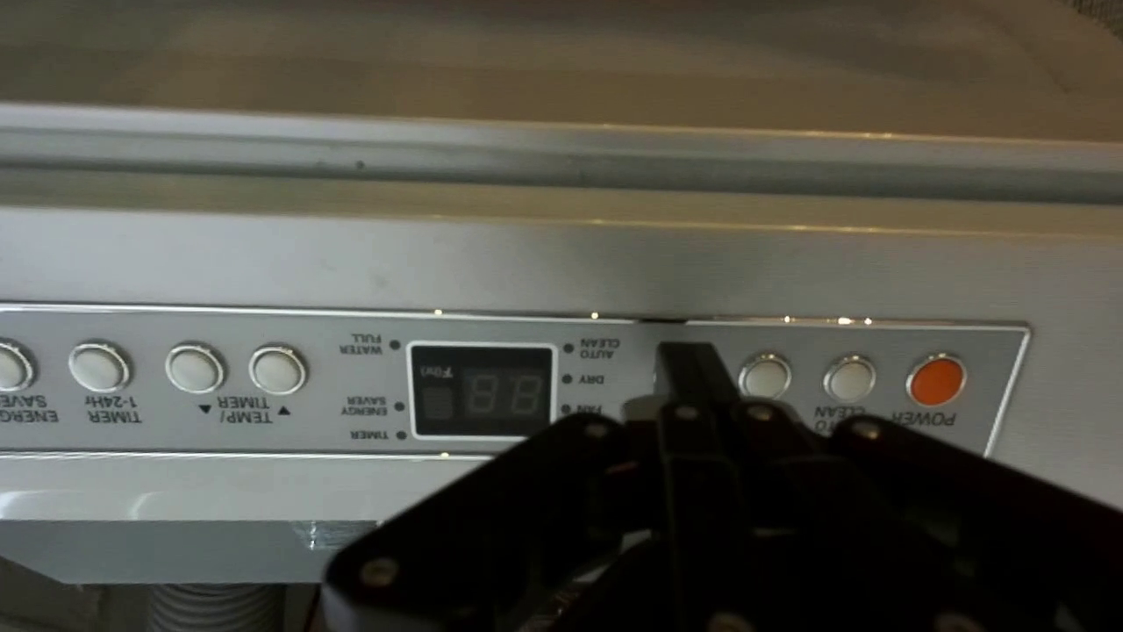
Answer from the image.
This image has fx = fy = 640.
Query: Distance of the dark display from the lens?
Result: 187mm
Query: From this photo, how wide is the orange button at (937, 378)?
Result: 17mm
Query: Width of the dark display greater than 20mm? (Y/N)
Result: Y
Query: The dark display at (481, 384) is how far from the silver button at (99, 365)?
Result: 105mm
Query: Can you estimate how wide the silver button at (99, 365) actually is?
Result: 16mm
